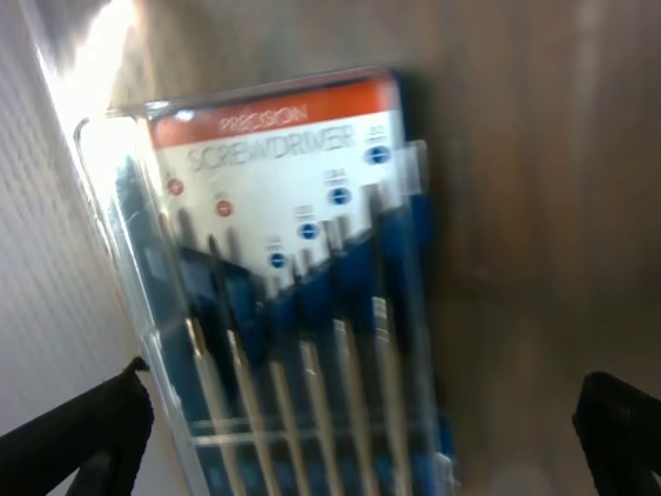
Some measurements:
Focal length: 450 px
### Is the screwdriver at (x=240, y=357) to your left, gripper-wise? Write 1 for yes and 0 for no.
1

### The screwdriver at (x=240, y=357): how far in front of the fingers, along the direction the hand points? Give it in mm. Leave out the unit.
25

